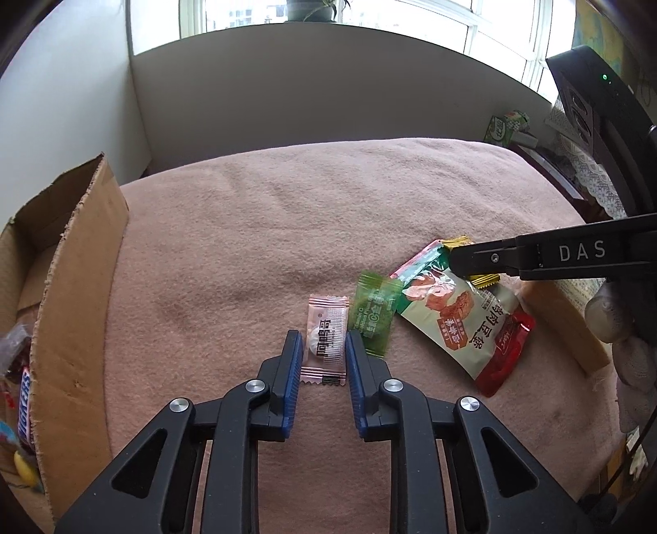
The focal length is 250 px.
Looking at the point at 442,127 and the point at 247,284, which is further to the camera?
the point at 442,127

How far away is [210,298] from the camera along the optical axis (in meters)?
0.137

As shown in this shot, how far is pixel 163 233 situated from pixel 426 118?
0.780 meters

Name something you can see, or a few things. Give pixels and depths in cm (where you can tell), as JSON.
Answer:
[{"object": "green sachet", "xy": [372, 316], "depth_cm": 13.2}, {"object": "green carton", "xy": [503, 127], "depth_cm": 60.0}, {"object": "large green-and-red meat snack pouch", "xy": [460, 325], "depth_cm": 12.3}, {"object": "pink blanket", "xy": [288, 214], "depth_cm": 18.0}, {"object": "open cardboard box", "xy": [78, 288]}, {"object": "small pink candy sachet", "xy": [327, 325], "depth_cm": 12.8}]

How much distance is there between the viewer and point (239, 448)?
0.052 m

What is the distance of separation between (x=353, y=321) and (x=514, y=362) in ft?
0.346

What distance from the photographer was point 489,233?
182 millimetres

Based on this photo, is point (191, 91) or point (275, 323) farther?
point (191, 91)

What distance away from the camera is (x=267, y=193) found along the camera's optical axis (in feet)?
0.639

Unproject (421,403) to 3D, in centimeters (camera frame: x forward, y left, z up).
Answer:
(6.9, -3.1, -4.1)

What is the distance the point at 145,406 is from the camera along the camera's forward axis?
3.74 inches

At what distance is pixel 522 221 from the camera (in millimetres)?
195

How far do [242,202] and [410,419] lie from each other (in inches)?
7.15

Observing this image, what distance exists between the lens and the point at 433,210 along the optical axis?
7.57 inches

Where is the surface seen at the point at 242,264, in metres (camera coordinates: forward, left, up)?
(0.151, 0.051, 0.005)

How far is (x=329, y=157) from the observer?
23.3cm

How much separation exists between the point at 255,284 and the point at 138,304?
8.1 cm

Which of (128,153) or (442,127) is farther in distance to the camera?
(442,127)
